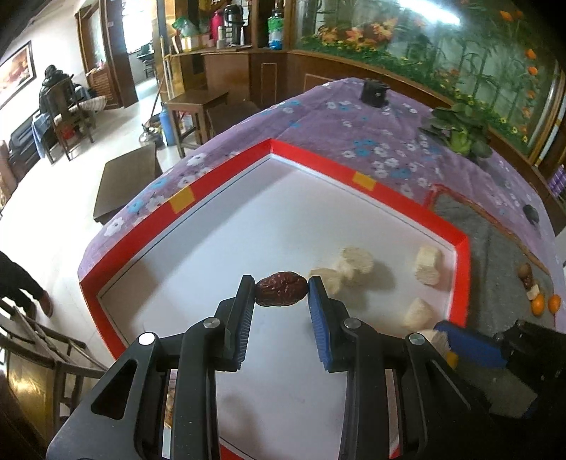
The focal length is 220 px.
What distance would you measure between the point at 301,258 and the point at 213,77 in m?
1.637

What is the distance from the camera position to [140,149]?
737 mm

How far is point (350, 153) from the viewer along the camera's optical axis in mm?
285

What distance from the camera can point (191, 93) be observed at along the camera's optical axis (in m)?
1.199

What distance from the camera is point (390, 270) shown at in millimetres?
168

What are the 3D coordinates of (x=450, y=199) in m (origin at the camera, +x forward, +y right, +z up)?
(0.234, 0.237, 0.044)

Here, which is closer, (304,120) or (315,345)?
(315,345)

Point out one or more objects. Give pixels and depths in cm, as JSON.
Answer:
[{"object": "wrinkled dark red date", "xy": [281, 293], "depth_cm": 11.3}, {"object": "red-rimmed tray", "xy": [460, 280], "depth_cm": 14.5}]

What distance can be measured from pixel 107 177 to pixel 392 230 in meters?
0.929

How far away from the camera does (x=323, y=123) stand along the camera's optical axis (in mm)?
335

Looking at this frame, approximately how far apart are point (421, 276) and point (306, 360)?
0.118 m

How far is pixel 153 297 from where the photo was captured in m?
0.142

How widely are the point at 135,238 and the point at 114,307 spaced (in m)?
0.062

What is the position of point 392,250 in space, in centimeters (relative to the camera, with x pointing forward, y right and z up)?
(18.3, 10.4, -1.8)

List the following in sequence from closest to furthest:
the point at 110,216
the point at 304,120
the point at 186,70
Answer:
the point at 304,120 < the point at 110,216 < the point at 186,70

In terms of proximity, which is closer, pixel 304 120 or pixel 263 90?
pixel 304 120

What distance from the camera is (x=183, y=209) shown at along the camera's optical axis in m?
0.188

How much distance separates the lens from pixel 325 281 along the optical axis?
5.54 inches
